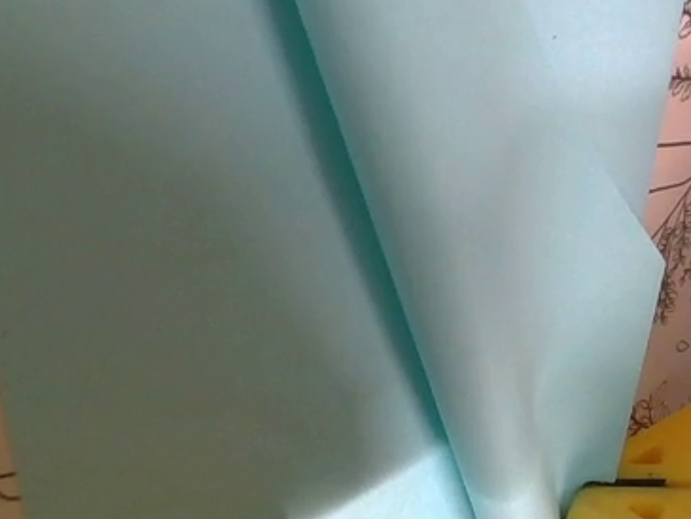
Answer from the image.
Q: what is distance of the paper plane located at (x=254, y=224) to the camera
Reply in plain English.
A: About 3.1 in from the camera.
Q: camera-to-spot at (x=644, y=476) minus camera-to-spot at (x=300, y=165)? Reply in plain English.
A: 1.8 in behind.
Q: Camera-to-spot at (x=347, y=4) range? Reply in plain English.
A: Roughly 3.0 in from the viewpoint.
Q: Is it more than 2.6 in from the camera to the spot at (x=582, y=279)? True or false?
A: True.
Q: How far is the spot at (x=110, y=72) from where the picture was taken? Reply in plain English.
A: I'd estimate 2.6 in.
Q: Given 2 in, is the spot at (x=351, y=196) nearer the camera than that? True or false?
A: False.
